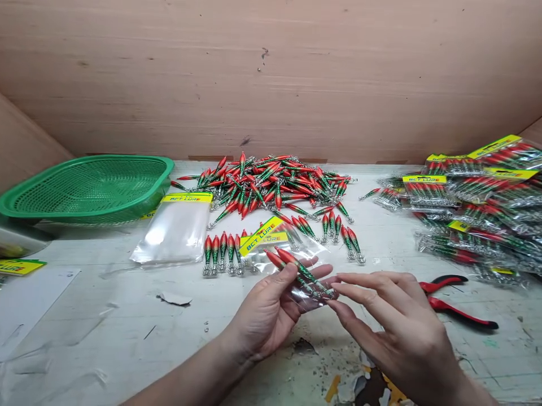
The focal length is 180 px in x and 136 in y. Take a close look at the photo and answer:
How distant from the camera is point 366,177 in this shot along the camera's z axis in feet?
1.835

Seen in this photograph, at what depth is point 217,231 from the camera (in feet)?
1.280

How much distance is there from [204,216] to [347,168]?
0.469 metres

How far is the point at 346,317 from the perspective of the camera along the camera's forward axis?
0.172 m

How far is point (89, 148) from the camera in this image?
0.480 m

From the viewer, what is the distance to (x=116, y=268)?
13.07 inches

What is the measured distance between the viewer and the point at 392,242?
368mm

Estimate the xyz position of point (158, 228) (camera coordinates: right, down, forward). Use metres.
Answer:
(-0.223, 0.068, 0.363)

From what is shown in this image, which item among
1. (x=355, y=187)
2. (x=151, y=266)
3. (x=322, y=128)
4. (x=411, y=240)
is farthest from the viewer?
(x=355, y=187)

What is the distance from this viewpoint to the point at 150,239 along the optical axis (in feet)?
1.154

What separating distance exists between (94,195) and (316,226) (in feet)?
1.892

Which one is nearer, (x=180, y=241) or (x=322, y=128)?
(x=180, y=241)

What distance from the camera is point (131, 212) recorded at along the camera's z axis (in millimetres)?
380

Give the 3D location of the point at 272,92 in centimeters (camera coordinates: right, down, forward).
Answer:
(0.4, -29.6, 35.9)

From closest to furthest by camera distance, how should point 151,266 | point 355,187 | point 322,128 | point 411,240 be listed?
point 151,266, point 411,240, point 322,128, point 355,187

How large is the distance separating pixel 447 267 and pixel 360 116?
1.528 ft

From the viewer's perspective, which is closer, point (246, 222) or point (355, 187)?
point (246, 222)

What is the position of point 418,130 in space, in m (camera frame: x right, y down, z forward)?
(0.371, -0.243, 0.428)

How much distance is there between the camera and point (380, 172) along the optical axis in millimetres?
568

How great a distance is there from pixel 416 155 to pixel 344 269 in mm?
491

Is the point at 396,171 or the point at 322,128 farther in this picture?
the point at 396,171

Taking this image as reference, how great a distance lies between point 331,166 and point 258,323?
0.522 m

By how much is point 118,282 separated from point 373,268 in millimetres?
452
